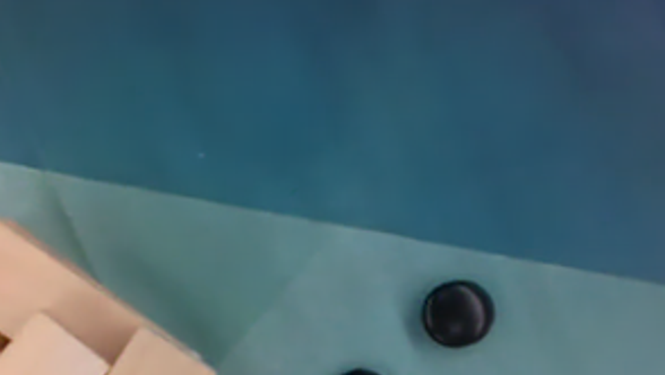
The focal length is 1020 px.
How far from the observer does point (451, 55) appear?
0.351 meters

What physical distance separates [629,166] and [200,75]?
148 millimetres

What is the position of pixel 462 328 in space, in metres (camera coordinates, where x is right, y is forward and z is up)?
(0.043, 0.336, -0.047)

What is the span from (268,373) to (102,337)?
0.070 metres

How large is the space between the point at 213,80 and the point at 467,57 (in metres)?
0.085

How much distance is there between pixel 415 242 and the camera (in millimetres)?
343

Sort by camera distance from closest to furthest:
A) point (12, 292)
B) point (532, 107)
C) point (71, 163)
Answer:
point (12, 292), point (71, 163), point (532, 107)

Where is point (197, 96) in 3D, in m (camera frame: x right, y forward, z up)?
(-0.044, 0.339, 0.030)

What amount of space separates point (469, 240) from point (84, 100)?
13.5 cm

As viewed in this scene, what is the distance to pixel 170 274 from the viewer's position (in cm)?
33.2

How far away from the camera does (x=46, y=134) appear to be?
0.331m

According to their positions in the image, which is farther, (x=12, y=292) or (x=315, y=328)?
(x=315, y=328)

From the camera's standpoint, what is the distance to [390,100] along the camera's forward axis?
34.7 cm

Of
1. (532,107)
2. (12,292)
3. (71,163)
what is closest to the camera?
(12,292)

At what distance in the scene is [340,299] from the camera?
0.338 meters

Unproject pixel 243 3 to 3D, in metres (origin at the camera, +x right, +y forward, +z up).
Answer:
(-0.030, 0.343, 0.060)

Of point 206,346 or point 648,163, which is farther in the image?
point 648,163

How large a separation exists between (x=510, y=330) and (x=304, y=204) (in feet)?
0.268

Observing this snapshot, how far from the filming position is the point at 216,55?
1.118ft

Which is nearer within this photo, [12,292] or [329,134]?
[12,292]

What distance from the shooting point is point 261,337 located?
13.14 inches

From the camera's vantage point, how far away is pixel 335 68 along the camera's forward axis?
0.346m

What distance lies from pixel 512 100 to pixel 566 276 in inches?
2.45
